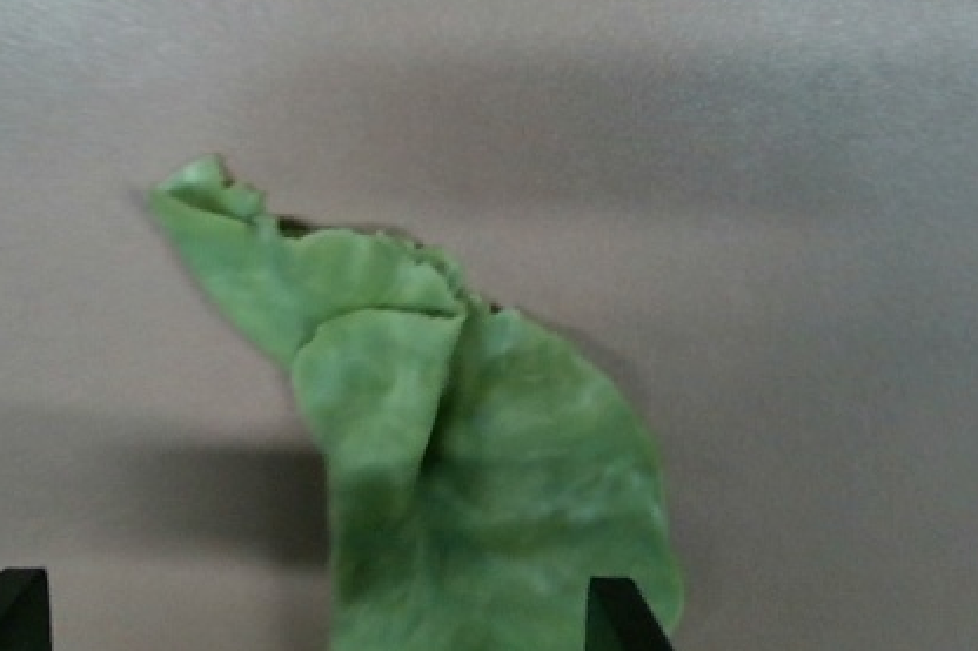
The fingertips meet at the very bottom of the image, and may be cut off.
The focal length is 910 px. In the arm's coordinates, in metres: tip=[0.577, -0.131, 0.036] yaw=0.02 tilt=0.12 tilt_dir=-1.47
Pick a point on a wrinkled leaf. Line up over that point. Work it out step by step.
Wrinkled leaf: pixel (454, 490)
Going straight down, the gripper lands at: (325, 546)
Gap right in the image: about 0.028 m
Gap up in the image: about 0.008 m
Image right, in the arm's axes = (cos(yaw), sin(yaw)) = (cos(0.02), sin(0.02)) = (1.000, 0.020)
Image up, in the arm's axes = (-sin(yaw), cos(yaw)) = (-0.020, 1.000)
Move = gap right * image right + gap up * image up = 0.028 * (1.000, 0.020) + 0.008 * (-0.020, 1.000) = (0.028, 0.009) m
New position = tip + move = (0.577, -0.131) + (0.028, 0.009) = (0.605, -0.122) m
Distance to move = sqrt(0.028^2 + 0.009^2) = 0.029 m
Lined up before the move (within 0.02 m)? 0.029 >= 0.02, so no
